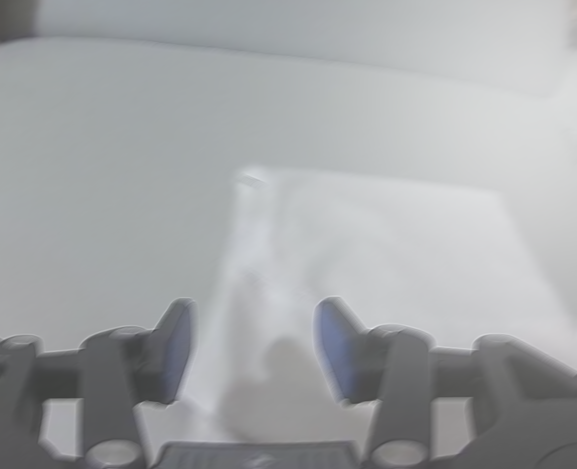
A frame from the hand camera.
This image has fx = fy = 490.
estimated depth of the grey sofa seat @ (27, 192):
347 millimeters.
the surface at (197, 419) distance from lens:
222 millimeters.
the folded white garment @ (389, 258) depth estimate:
332 millimeters.
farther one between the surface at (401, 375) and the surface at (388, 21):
The surface at (388, 21).
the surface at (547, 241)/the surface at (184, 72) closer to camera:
The surface at (547, 241).
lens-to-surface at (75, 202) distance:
346 millimeters.
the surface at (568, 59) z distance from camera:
658 millimeters.
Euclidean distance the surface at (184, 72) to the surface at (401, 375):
522 millimeters.
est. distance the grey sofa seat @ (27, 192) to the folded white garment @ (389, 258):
279 millimeters.
